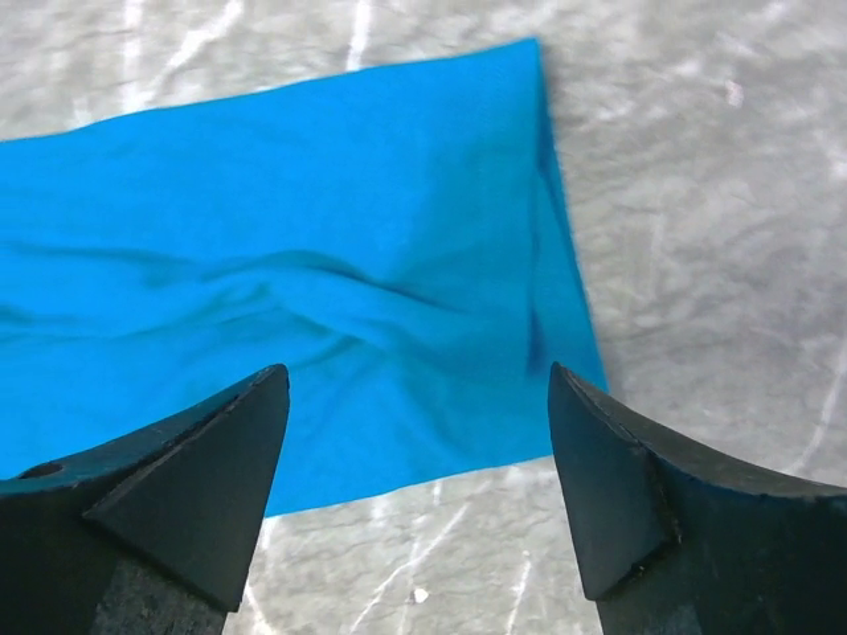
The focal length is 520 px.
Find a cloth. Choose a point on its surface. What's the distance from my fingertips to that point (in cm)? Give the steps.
Where the fingertips would meet: pixel (415, 379), depth ≈ 14.9 cm
Cloth: pixel (360, 230), depth ≈ 23.1 cm
Forward = object depth - fingertip depth = 23.1 - 14.9 = 8.2 cm
Right of the fingertips ≈ -2.7 cm
Down from the fingertips ≈ -5.6 cm
Straight-line distance = sqrt(forward^2 + right^2 + down^2) = sqrt(8.2^2 + (-2.7)^2 + (-5.6)^2) = 10.3 cm
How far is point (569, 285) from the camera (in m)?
0.22
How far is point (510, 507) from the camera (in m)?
0.24
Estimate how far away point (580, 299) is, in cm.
22.0
